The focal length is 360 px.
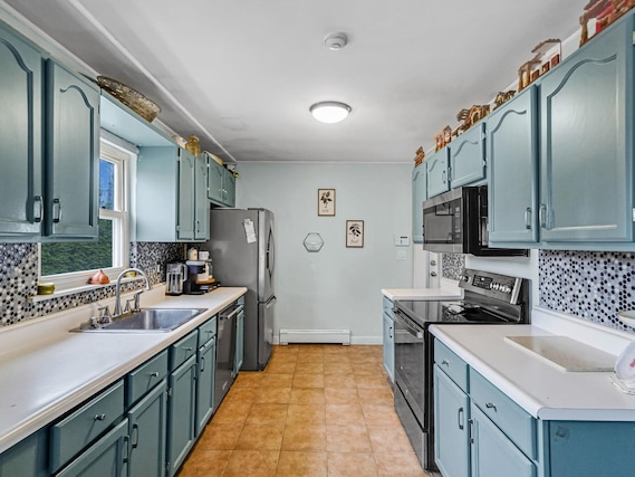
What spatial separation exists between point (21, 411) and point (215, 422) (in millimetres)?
1893

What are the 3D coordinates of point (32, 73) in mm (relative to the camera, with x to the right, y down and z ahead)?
(-1047, -608, 1338)

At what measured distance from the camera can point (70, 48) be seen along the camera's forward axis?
6.38ft

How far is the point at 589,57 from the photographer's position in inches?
50.4

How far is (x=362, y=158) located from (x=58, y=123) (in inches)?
135

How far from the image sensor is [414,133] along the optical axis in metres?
3.48

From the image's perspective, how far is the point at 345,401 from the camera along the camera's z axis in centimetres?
306

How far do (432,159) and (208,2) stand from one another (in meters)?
2.01

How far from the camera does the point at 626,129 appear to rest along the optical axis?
1126 mm

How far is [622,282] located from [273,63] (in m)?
2.04

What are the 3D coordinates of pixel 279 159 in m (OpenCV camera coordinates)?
(-0.47, -0.99, 4.54)

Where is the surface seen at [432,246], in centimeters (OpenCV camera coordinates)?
(84, 6, 266)

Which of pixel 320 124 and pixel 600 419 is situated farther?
pixel 320 124

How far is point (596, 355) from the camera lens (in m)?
1.51

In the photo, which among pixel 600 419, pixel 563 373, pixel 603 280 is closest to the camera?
pixel 600 419

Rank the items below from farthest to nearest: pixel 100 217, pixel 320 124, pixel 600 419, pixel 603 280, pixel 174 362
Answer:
pixel 320 124 → pixel 100 217 → pixel 174 362 → pixel 603 280 → pixel 600 419

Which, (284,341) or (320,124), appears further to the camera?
(284,341)

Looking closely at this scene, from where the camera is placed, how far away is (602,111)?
4.03ft

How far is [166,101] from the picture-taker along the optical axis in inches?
106

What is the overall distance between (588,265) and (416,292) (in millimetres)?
1750

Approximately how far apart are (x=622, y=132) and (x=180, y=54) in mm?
2049

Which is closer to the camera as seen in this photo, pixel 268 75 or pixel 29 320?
pixel 29 320

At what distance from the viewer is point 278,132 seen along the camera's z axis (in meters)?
3.44
